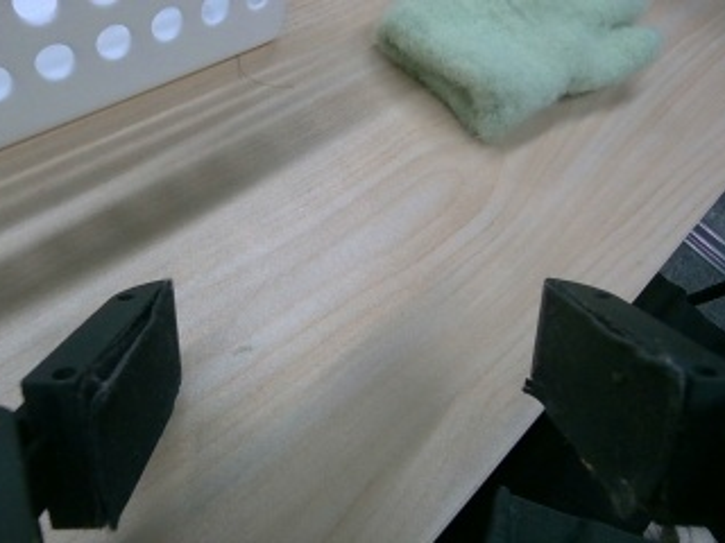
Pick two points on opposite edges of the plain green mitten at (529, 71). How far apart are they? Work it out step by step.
Real size ~ 8.0 cm
Opposite edges: (406, 71), (633, 71)
Size in the image = 633 - 406 = 227 px
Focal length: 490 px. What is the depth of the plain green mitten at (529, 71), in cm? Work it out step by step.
Distance = focal length * real size / size in the image = 490 * 8.0 / 227 = 17.3 cm
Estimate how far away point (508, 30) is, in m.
0.165
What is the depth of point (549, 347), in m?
0.086
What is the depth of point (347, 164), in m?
0.144
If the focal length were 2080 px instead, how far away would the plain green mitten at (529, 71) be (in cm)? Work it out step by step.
Distance = focal length * real size / size in the image = 2080 * 8.0 / 227 = 73.3 cm
